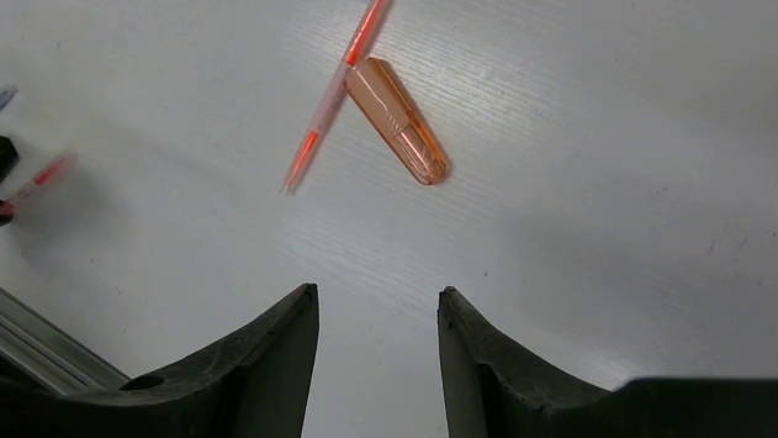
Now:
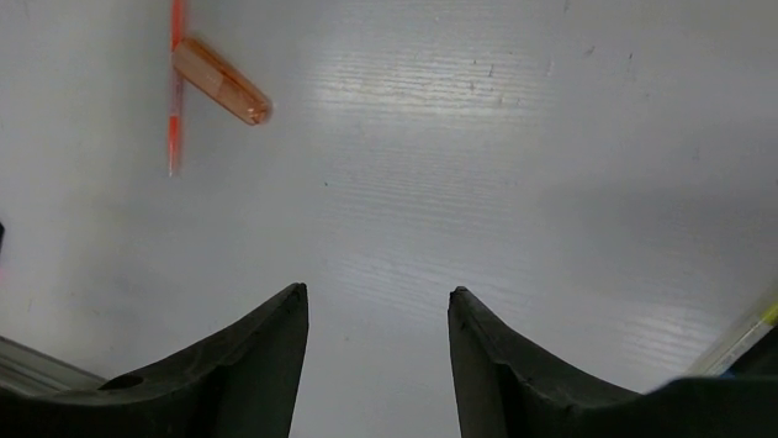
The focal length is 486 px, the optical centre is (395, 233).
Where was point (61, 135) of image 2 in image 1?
[142, 87]
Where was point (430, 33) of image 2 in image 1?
[688, 179]
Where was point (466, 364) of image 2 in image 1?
on the gripper
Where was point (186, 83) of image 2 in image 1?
[347, 101]
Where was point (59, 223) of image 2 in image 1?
[102, 181]
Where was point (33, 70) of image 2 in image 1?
[131, 1]
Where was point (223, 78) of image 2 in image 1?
[408, 122]
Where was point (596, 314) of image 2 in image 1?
out of view
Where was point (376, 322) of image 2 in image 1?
hidden
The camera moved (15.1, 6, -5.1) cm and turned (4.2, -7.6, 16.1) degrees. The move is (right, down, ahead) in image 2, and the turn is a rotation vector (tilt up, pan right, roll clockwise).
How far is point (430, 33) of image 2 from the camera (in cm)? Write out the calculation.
Match in image 1: (688, 179)
Lens distortion: small
With the camera's turn undone = (688, 179) rotated by (-4.2, 7.6, -16.1) degrees = (754, 116)
Disparity in x = 754 − 430 = 324 px
Pixels from centre = 754 − 395 = 359 px
Depth = (focal length × move right − pixels from centre × move ahead) / disparity = (486 × 15.1 − 359 × (-5.1)) / 324 = (7338.6 − (-1830.9)) / 324 = 9169.5 / 324 = 28.3 cm
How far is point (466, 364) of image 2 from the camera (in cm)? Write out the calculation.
Match in image 1: it moves with the camera, so can't triangulate
Estimated depth ≈ 11.1 cm
